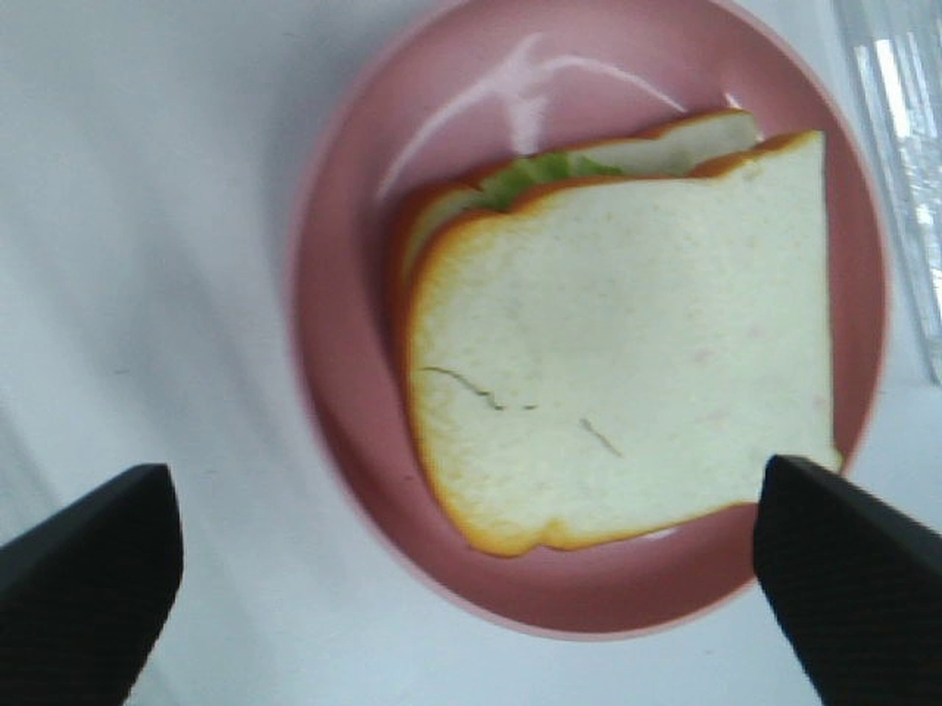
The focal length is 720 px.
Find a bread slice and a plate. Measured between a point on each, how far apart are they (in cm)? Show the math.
Bread slice: pixel (615, 339), depth ≈ 21.5 cm
Plate: pixel (489, 81), depth ≈ 23.4 cm
Difference across the image ≈ 9.0 cm
Depth difference = 23.4 − 21.5 = 1.9 cm
Distance = √(difference across the image² + depth difference²) = √(9.0² + 1.9²) = 9.2 cm
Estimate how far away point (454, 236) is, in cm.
19.8
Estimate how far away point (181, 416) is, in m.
0.223
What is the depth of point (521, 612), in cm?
24.1
